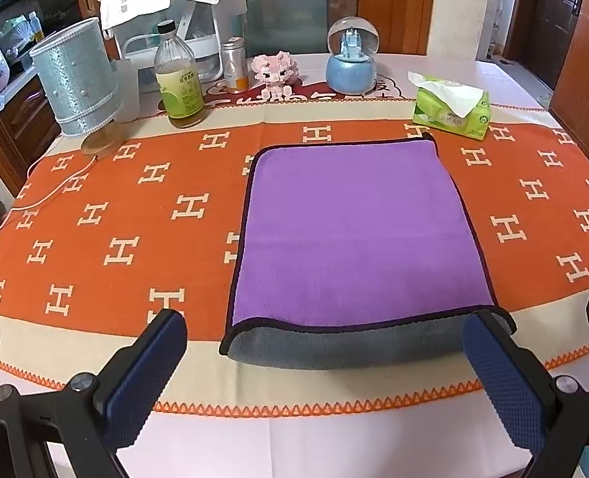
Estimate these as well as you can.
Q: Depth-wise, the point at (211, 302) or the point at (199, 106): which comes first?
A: The point at (211, 302).
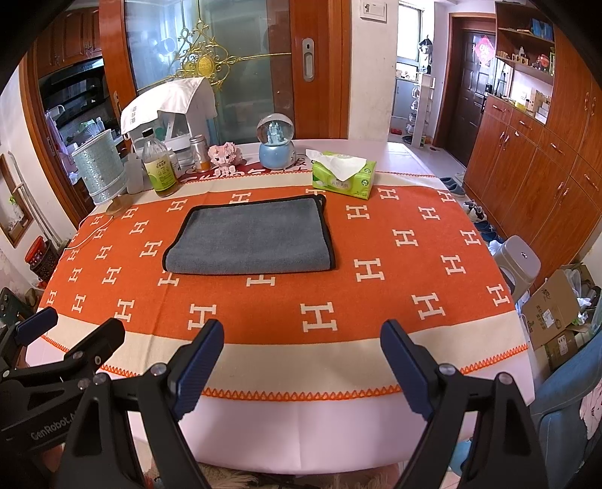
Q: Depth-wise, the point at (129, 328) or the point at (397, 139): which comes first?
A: The point at (129, 328).
